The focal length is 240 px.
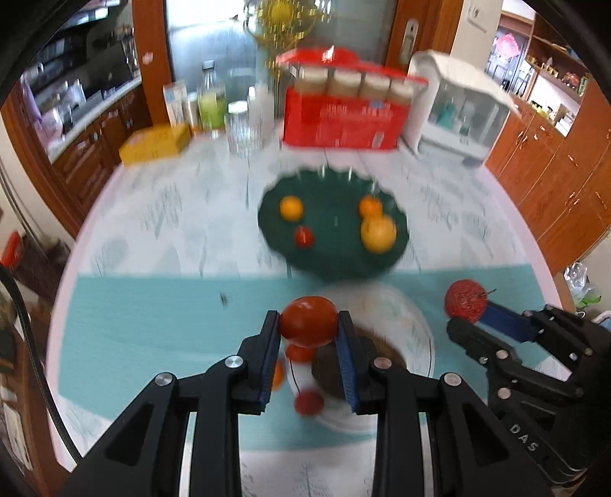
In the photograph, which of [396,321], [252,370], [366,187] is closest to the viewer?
[252,370]

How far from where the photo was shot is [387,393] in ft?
0.198

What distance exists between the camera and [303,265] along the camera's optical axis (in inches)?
12.31

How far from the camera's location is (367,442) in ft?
0.693

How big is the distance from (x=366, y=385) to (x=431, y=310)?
0.298m

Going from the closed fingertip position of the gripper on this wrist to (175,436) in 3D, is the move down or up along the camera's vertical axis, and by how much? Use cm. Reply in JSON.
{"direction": "down", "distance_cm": 1.9}

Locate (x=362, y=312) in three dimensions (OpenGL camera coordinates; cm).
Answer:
(7.9, -7.2, -30.4)

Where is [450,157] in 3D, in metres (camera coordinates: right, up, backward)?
(0.405, 0.282, -0.518)

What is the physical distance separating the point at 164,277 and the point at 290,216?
0.215 meters

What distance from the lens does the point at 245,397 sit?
64 millimetres

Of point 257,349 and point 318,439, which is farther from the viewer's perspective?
point 318,439

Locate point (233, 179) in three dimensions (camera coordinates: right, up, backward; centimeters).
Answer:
(-13.9, 15.5, -42.6)

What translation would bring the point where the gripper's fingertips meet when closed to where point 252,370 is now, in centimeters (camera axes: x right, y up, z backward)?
(-1.8, -0.4, 5.6)

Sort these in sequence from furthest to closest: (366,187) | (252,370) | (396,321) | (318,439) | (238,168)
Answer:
(238,168), (366,187), (396,321), (318,439), (252,370)

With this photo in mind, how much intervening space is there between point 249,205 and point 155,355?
28.1cm

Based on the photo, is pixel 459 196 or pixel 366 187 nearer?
pixel 366 187

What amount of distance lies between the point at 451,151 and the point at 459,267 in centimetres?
35.4

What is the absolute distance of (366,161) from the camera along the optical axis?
0.494 m

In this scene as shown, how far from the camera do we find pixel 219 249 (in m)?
0.339

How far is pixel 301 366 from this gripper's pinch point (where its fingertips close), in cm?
16.0

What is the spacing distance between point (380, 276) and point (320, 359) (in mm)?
162

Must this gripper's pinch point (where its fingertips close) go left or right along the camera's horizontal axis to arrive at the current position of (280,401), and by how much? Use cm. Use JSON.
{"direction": "left", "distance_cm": 2.8}

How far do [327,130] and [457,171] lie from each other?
1.296 feet

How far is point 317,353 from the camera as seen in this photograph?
0.251m

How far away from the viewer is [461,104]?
1.254 feet

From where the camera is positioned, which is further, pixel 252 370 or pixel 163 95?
pixel 163 95

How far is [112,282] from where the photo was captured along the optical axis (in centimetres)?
28.9
